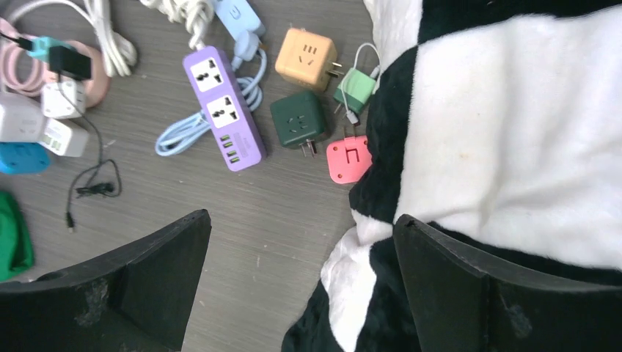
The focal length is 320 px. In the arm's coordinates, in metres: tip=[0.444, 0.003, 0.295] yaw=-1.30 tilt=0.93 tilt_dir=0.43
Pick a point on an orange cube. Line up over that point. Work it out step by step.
Orange cube: pixel (306, 58)
Going straight down, the gripper lands at: (348, 201)
Error right in the image ≈ -0.042 m
Error up in the image ≈ 0.171 m
Image right, in the arm's axes = (cos(yaw), sin(yaw)) = (cos(-1.30), sin(-1.30)) = (0.267, -0.964)
Image up, in the arm's axes = (-sin(yaw), cos(yaw)) = (0.964, 0.267)
Move = error right × image right + error up × image up = -0.042 × (0.267, -0.964) + 0.171 × (0.964, 0.267) = (0.154, 0.086) m
New position = tip + move = (0.444, 0.003) + (0.154, 0.086) = (0.598, 0.089) m
Length of the move = √(0.154² + 0.086²) = 0.176 m
Already lined up (within 0.02 m)? 0.176 ≥ 0.02, so no
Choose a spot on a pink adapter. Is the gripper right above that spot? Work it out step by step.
Pink adapter: pixel (350, 158)
Going straight down, the gripper lands at: (348, 201)
Error right in the image ≈ 0.005 m
Error up in the image ≈ 0.055 m
Image right, in the arm's axes = (cos(yaw), sin(yaw)) = (cos(-1.30), sin(-1.30)) = (0.267, -0.964)
Image up, in the arm's axes = (-sin(yaw), cos(yaw)) = (0.964, 0.267)
Move = error right × image right + error up × image up = 0.005 × (0.267, -0.964) + 0.055 × (0.964, 0.267) = (0.054, 0.010) m
New position = tip + move = (0.444, 0.003) + (0.054, 0.010) = (0.498, 0.013) m
Length of the move = √(0.054² + 0.010²) = 0.055 m
Lined up (within 0.02 m)? 0.055 ≥ 0.02, so no
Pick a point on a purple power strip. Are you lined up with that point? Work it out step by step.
Purple power strip: pixel (223, 106)
Going straight down, the gripper lands at: (348, 201)
Error right in the image ≈ -0.153 m
Error up in the image ≈ 0.121 m
Image right, in the arm's axes = (cos(yaw), sin(yaw)) = (cos(-1.30), sin(-1.30)) = (0.267, -0.964)
Image up, in the arm's axes = (-sin(yaw), cos(yaw)) = (0.964, 0.267)
Move = error right × image right + error up × image up = -0.153 × (0.267, -0.964) + 0.121 × (0.964, 0.267) = (0.076, 0.180) m
New position = tip + move = (0.444, 0.003) + (0.076, 0.180) = (0.520, 0.183) m
Length of the move = √(0.076² + 0.180²) = 0.195 m
Lined up (within 0.02 m)? 0.195 ≥ 0.02, so no
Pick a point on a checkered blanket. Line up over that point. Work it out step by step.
Checkered blanket: pixel (513, 111)
Going straight down, the gripper lands at: (348, 201)
Error right in the image ≈ 0.121 m
Error up in the image ≈ 0.063 m
Image right, in the arm's axes = (cos(yaw), sin(yaw)) = (cos(-1.30), sin(-1.30)) = (0.267, -0.964)
Image up, in the arm's axes = (-sin(yaw), cos(yaw)) = (0.964, 0.267)
Move = error right × image right + error up × image up = 0.121 × (0.267, -0.964) + 0.063 × (0.964, 0.267) = (0.093, -0.100) m
New position = tip + move = (0.444, 0.003) + (0.093, -0.100) = (0.537, -0.097) m
Length of the move = √(0.093² + (-0.100)²) = 0.137 m
Already lined up (within 0.02 m)? 0.137 ≥ 0.02, so no
